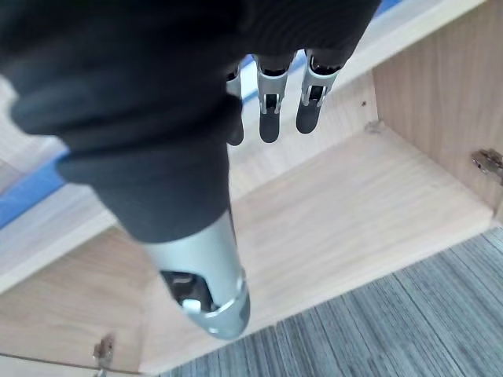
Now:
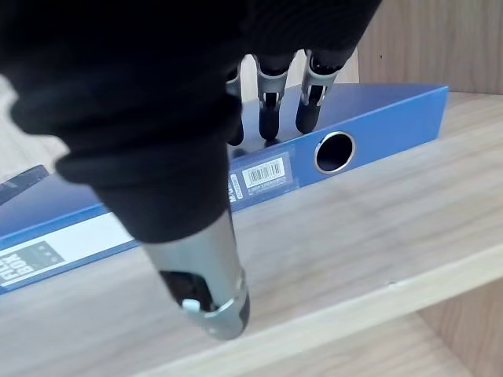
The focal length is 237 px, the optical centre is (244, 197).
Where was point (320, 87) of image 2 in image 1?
on the gripper
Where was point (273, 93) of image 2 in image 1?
on the gripper
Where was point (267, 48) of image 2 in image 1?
on the gripper
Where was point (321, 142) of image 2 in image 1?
hidden
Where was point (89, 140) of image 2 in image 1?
on the gripper
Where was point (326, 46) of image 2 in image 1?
on the gripper
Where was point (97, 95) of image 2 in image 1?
on the gripper
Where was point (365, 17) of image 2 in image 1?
on the gripper
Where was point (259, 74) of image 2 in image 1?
on the gripper
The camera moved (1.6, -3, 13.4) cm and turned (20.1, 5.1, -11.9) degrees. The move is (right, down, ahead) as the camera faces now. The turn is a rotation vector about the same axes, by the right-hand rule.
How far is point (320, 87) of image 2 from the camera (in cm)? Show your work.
In image 1: it moves with the camera, so can't triangulate
Depth ≈ 13.1 cm
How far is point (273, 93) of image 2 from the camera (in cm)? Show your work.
In image 1: it moves with the camera, so can't triangulate
Depth ≈ 14.2 cm
